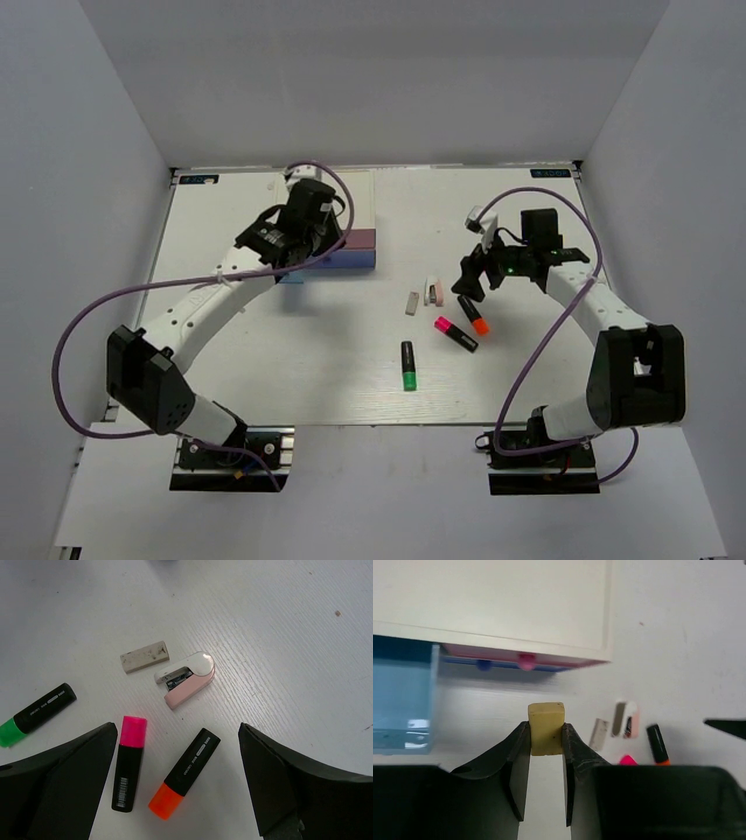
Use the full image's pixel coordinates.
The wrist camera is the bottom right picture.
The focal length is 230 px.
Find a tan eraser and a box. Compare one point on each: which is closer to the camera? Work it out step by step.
Tan eraser: at (546, 726), depth ≈ 13.8 cm
Box: at (489, 601), depth ≈ 18.4 cm
Depths: 13.8 < 18.4
Answer: tan eraser
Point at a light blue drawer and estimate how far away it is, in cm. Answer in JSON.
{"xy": [402, 706], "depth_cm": 23.3}
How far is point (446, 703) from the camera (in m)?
0.32
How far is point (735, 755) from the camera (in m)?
0.52
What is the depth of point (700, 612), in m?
0.47
